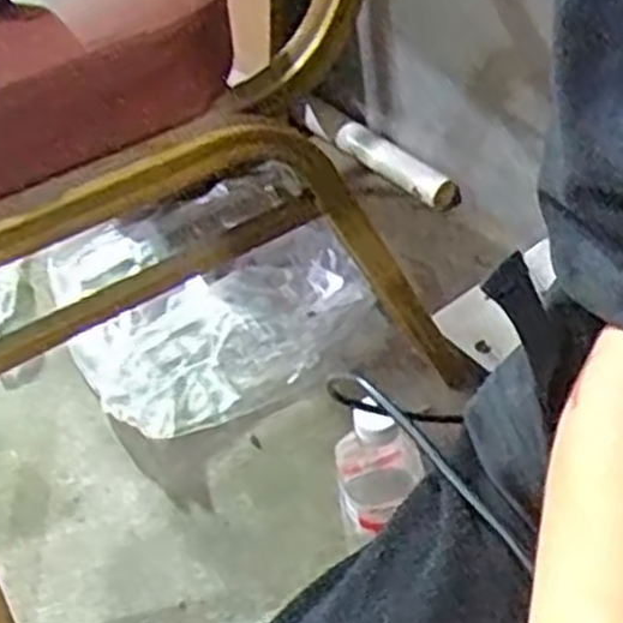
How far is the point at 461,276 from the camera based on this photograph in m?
1.124

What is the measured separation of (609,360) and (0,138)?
364 millimetres

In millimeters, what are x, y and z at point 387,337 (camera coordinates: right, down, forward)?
(86, 30, 1050)

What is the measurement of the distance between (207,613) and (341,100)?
685 millimetres

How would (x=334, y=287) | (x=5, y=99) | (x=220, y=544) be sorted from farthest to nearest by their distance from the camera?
(x=334, y=287), (x=220, y=544), (x=5, y=99)

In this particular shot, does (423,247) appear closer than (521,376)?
No

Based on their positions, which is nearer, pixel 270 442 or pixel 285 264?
pixel 270 442

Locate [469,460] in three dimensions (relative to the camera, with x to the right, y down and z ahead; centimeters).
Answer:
(6.0, 5.6, 34.3)

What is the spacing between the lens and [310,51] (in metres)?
0.654

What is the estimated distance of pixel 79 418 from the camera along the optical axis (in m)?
0.967

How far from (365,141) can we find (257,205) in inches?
6.70

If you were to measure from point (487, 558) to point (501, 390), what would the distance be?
0.309 feet

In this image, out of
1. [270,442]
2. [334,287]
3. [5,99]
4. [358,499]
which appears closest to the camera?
[5,99]

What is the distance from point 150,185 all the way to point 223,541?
1.294ft

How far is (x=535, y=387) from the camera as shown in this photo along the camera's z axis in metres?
0.348

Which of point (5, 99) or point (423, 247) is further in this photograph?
point (423, 247)

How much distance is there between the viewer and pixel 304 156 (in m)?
0.683

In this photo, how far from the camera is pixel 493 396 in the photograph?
1.210ft

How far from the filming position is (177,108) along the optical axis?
598mm

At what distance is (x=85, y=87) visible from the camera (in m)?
0.545

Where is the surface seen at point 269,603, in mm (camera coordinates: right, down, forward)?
(-38, 262, 813)

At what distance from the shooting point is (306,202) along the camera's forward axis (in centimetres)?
69.7

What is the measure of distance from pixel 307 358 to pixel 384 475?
298 millimetres
